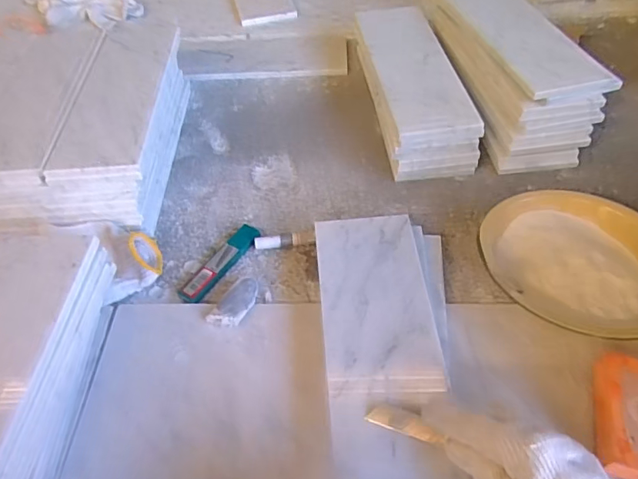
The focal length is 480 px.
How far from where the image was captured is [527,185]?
612 millimetres

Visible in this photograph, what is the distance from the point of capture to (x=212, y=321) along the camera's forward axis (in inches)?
19.07

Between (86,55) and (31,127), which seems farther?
(86,55)

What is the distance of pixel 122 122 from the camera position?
552 mm

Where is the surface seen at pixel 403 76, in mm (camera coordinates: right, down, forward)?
(114, -219, 647)

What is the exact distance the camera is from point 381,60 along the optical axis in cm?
67.5

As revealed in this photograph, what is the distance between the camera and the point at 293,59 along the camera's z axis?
82.3cm

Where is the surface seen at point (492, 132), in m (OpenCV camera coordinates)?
(0.231, -0.142, 0.641)

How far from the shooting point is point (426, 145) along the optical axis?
23.30 inches

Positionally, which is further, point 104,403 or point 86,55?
point 86,55

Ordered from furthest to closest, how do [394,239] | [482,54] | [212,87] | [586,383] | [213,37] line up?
[213,37] → [212,87] → [482,54] → [394,239] → [586,383]

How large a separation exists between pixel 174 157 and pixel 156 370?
1.095 ft

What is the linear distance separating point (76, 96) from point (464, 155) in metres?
0.488

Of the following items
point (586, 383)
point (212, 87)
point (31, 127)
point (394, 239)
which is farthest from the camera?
point (212, 87)

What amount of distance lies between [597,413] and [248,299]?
32.9 cm

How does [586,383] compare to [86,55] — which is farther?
[86,55]

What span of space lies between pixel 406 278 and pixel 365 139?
10.76 inches

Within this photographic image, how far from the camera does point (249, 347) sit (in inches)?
18.41

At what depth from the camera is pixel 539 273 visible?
1.601ft

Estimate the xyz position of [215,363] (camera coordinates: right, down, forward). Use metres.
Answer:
(-0.099, 0.118, 0.456)

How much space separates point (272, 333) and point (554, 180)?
0.407 metres

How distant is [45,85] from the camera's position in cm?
62.4

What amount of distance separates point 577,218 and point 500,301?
0.395ft
